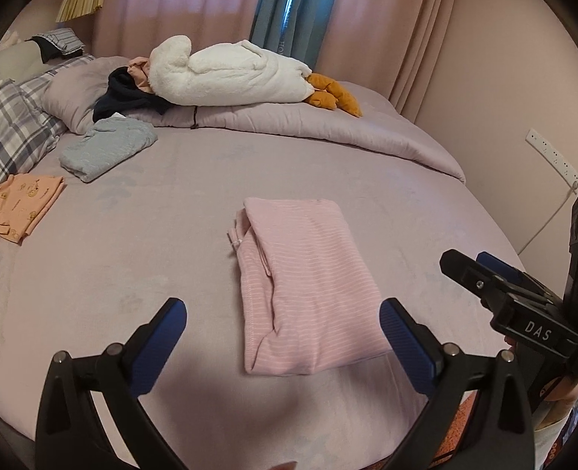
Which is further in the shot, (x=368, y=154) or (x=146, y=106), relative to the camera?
(x=368, y=154)

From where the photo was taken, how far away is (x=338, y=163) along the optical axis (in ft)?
1.786

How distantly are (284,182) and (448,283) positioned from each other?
0.371 meters

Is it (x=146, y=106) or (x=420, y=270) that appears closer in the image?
(x=420, y=270)

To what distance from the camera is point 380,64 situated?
100.2 cm

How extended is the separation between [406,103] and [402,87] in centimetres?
16.3

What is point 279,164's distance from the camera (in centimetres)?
47.9

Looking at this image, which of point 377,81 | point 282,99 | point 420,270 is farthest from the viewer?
point 377,81

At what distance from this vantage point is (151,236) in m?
0.283

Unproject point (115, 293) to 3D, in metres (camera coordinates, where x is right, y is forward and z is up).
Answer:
(-0.208, 0.212, -0.071)

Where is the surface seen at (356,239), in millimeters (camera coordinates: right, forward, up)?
(108, 362, -8)

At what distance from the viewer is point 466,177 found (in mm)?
1022

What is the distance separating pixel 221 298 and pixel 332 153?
479 mm

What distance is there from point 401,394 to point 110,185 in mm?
564

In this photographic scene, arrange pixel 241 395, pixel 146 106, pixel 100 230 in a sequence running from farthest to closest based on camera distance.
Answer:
pixel 146 106 → pixel 100 230 → pixel 241 395

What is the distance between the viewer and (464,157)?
1016 mm

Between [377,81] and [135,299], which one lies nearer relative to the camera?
[135,299]

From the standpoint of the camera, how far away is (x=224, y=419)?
6.21 inches

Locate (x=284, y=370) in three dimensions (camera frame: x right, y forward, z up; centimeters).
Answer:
(-0.4, 19.0, -12.7)

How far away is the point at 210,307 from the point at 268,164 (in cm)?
33.4

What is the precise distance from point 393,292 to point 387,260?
0.059 meters

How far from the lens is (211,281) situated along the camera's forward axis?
0.850 ft

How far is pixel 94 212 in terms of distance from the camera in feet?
0.918
